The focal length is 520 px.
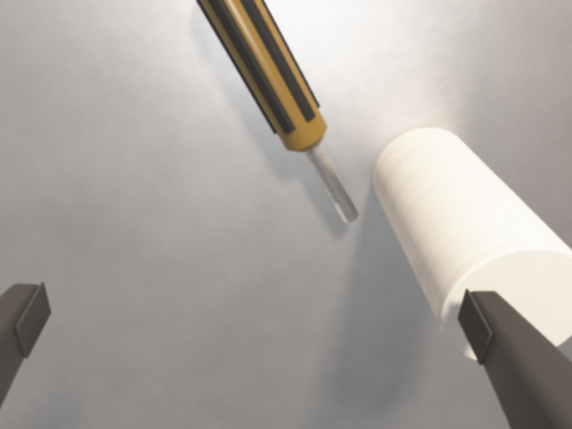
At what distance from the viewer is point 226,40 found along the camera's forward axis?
15.5 centimetres

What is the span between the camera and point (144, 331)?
0.23 meters

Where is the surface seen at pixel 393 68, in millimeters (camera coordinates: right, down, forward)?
(36, -49, 177)

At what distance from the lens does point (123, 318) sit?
22.2cm

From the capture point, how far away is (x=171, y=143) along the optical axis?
0.18m

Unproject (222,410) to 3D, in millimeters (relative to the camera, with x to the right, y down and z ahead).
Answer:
(-32, 97, 253)

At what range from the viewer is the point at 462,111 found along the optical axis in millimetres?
186

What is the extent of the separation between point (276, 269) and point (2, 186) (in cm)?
11.0

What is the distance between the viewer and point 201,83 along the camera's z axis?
0.572 feet

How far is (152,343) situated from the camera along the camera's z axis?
0.23 m

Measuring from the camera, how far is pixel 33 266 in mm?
206
